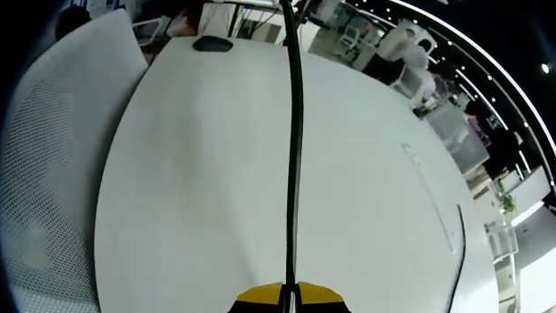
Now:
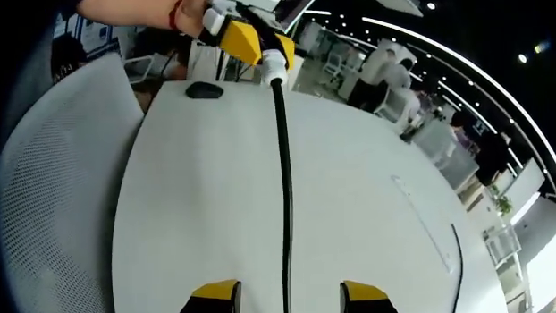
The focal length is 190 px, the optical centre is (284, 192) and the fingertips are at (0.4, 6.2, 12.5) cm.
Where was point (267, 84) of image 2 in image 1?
[275, 4]
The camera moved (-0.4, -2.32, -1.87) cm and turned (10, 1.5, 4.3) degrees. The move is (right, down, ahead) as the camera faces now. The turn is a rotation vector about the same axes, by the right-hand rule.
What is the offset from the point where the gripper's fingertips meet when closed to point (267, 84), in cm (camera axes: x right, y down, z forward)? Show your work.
Match in image 1: (275, 4)
Lens distortion: too large to triangulate
Depth by eye: about 10.7 cm
Right of the camera: about -1.1 cm
Down from the camera: about -6.9 cm
From the fingertips = (right, down, depth) - fingertips = (-1.1, -6.9, 10.7) - (0.4, 6.2, 12.5) = (-1.5, -13.1, -1.8) cm
Between the fingers? no
